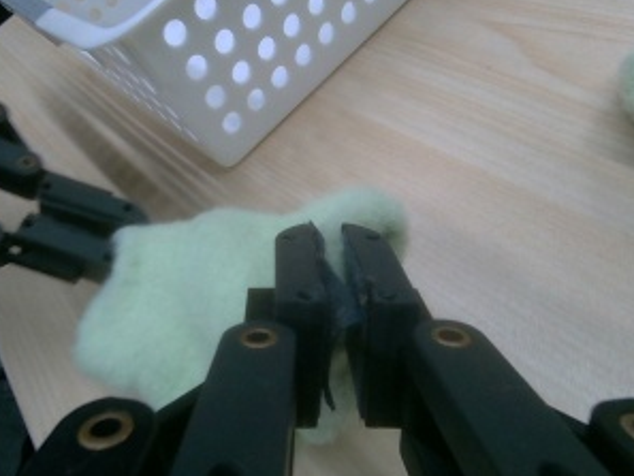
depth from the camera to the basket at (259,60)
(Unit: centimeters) 18.8
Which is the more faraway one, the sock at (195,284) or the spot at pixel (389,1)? spot at pixel (389,1)
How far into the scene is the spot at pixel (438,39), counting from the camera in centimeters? 21.5
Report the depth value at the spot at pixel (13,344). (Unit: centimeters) 20.5
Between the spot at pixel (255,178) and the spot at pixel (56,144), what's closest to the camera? spot at pixel (255,178)
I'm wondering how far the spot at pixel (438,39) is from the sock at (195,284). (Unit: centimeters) 16.2
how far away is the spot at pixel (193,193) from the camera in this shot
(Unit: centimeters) 21.7
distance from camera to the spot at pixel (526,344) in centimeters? 13.8
